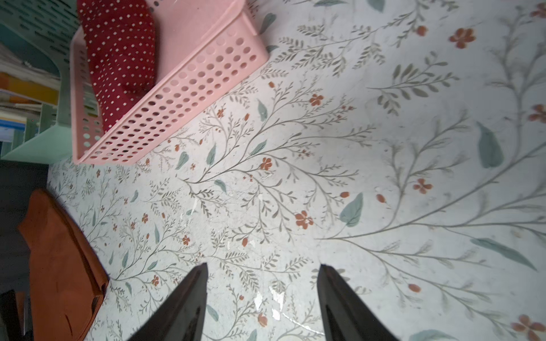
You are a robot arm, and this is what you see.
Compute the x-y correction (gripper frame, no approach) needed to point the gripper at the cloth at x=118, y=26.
26.0 centimetres left, 14.5 centimetres up
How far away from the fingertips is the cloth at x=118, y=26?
about 44.8 centimetres
